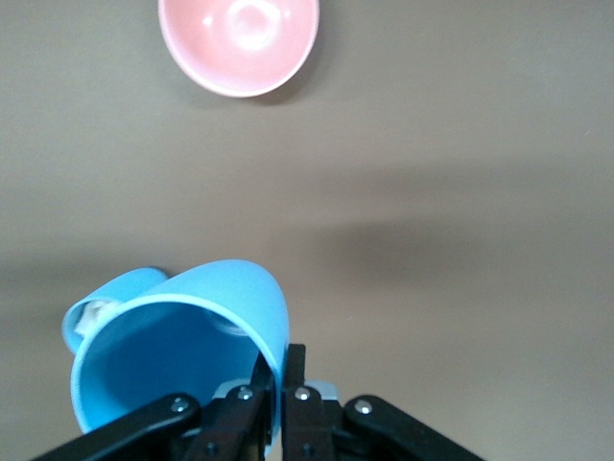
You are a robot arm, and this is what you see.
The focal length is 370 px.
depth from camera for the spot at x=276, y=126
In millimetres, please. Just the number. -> 396
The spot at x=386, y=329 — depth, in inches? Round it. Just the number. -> 18
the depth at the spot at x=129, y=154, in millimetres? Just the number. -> 403
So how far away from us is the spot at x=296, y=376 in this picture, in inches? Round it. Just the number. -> 5
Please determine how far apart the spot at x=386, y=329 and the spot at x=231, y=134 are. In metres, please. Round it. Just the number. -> 0.30
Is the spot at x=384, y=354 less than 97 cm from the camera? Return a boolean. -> True
